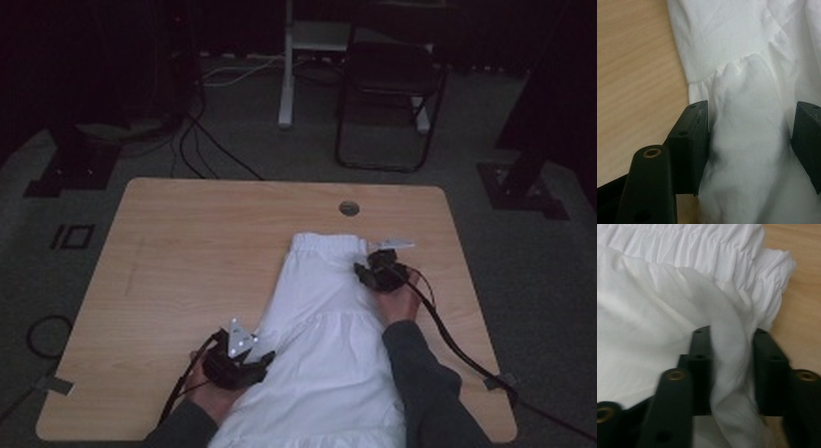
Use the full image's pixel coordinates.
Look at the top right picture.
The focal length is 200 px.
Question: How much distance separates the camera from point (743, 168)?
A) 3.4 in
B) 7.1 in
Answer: A

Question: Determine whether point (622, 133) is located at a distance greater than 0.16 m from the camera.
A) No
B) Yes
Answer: A

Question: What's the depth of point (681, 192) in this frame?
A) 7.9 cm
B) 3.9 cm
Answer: A

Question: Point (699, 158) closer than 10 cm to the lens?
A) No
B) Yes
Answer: B

